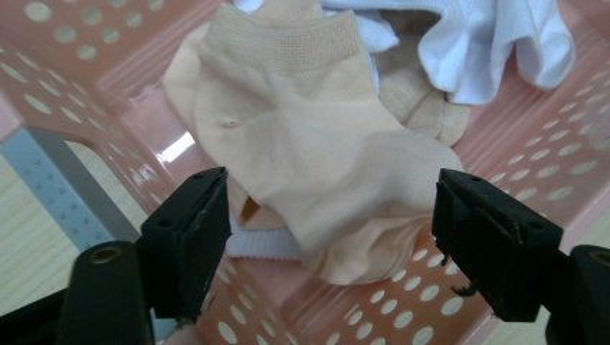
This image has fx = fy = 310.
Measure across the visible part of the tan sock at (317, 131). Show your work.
Physical span ≈ 7.8 cm
Endpoints: (243, 186), (373, 91)
Span in the image = sqrt((373 - 243)^2 + (186 - 91)^2) = 161 px
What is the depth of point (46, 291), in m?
0.168
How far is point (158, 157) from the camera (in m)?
0.179
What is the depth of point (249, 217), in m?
0.163
